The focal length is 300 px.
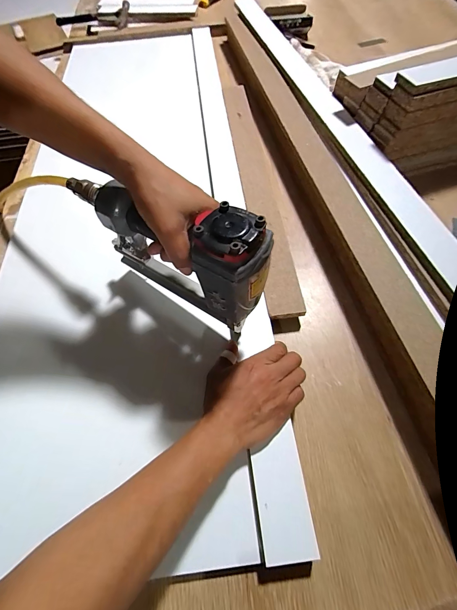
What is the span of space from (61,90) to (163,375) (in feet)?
1.00

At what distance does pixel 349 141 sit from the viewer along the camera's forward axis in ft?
1.69

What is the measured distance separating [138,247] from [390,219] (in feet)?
1.15

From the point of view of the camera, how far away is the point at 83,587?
0.17 metres

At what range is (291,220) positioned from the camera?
509 millimetres

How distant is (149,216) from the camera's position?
0.851 ft

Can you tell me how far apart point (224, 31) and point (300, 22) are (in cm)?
21.7

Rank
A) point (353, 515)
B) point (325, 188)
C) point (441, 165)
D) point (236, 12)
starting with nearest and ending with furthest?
point (353, 515), point (325, 188), point (441, 165), point (236, 12)

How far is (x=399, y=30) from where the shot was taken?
985 millimetres

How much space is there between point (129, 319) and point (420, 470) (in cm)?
39.6

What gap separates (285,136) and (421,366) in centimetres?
45.8

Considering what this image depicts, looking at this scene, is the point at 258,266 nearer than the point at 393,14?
Yes

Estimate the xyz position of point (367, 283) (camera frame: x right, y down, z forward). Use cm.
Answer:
(17.9, -2.7, 38.2)

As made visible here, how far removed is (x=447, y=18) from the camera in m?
0.95

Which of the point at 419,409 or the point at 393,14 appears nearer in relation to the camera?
the point at 419,409

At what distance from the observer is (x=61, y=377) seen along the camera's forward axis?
0.38 m

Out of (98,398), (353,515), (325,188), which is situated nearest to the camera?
(353,515)

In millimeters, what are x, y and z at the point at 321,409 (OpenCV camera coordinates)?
(113, 127, 360)

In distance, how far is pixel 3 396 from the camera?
374mm

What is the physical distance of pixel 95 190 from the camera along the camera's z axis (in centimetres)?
34.2

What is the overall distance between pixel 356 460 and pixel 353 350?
130 mm

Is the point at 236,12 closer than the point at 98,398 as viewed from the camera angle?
No

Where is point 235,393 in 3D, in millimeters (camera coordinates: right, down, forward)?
(8, 95, 318)
